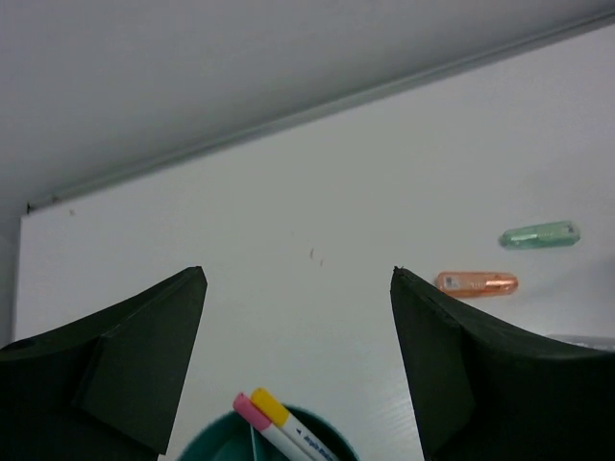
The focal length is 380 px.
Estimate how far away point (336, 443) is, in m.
0.265
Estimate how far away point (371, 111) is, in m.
0.583
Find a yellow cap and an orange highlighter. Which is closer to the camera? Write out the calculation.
Yellow cap: at (263, 400), depth ≈ 26.6 cm
Orange highlighter: at (455, 283), depth ≈ 40.3 cm
Comparison: 26.6 < 40.3
Closer: yellow cap
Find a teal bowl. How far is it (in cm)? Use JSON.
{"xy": [229, 439], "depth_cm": 30.2}
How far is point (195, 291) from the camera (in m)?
0.141
